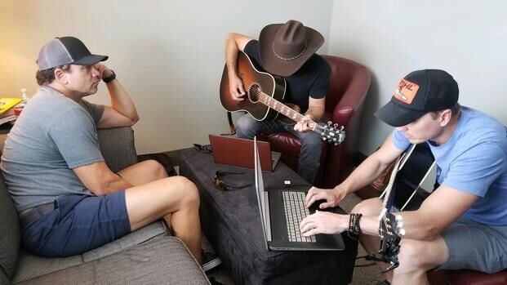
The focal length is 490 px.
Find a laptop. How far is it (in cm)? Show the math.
Position in the image: (287, 217)
Opposite edges: (254, 137), (315, 250)
Size in pixels = sqrt((315 - 254)^2 + (250 - 137)^2) = 128 px
True size ≈ 50.3 cm
Depth = focal length * true size / size in pixels = 490 * 50.3 / 128 = 192.6 cm
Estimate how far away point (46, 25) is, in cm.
255.8
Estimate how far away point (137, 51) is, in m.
2.811
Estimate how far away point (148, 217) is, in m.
1.958
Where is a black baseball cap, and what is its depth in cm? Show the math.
Position in the image: (420, 96)
Opposite edges: (377, 117), (455, 80)
Size in pixels = sqrt((455 - 377)^2 + (117 - 80)^2) = 86 px
True size ≈ 29.5 cm
Depth = focal length * true size / size in pixels = 490 * 29.5 / 86 = 168.1 cm
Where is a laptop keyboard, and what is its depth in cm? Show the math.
Position in the image: (295, 215)
Opposite edges: (291, 191), (300, 241)
Size in pixels = sqrt((300 - 291)^2 + (241 - 191)^2) = 51 px
True size ≈ 20.5 cm
Depth = focal length * true size / size in pixels = 490 * 20.5 / 51 = 197.0 cm
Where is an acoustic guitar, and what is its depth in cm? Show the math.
Position in the image: (401, 187)
Opposite edges: (383, 272), (419, 144)
Size in pixels = sqrt((419 - 383)^2 + (272 - 144)^2) = 133 px
True size ≈ 53.4 cm
Depth = focal length * true size / size in pixels = 490 * 53.4 / 133 = 196.7 cm
